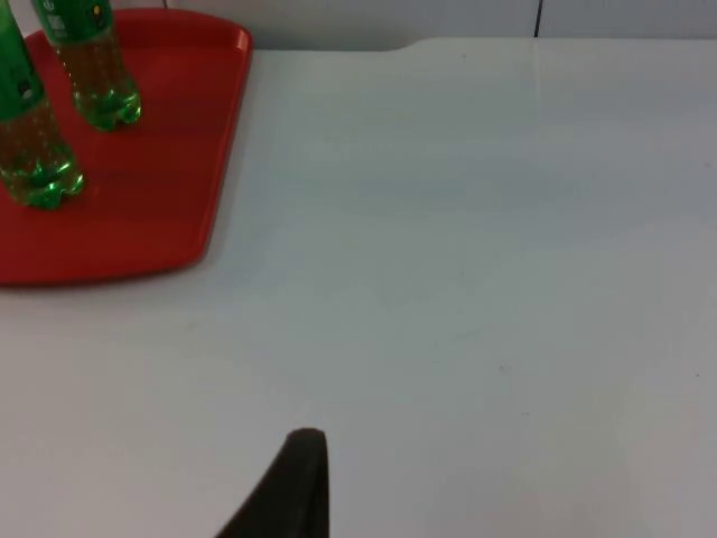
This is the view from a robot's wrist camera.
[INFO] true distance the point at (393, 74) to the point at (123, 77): 258 millimeters.
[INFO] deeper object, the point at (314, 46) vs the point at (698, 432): The point at (314, 46).
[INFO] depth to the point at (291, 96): 674 millimeters.
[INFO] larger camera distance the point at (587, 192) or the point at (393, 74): The point at (393, 74).
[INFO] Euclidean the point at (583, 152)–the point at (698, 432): 269 millimeters.
